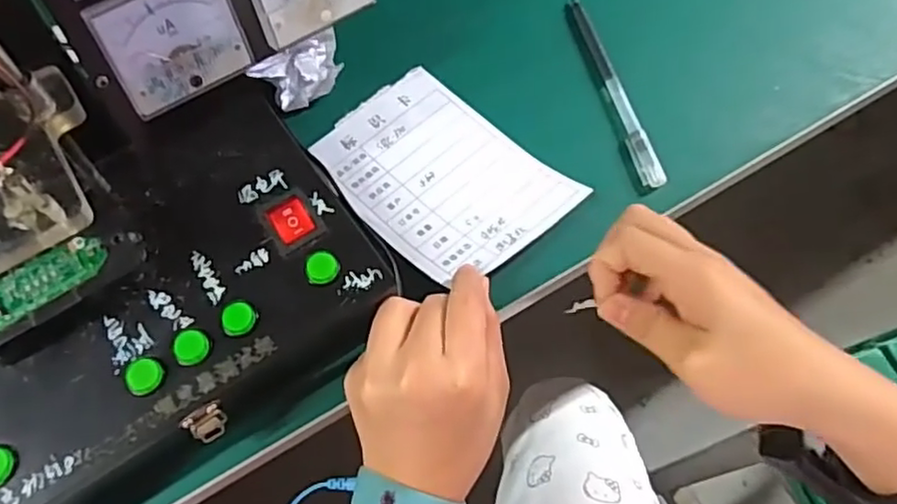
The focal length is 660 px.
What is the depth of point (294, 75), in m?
0.42
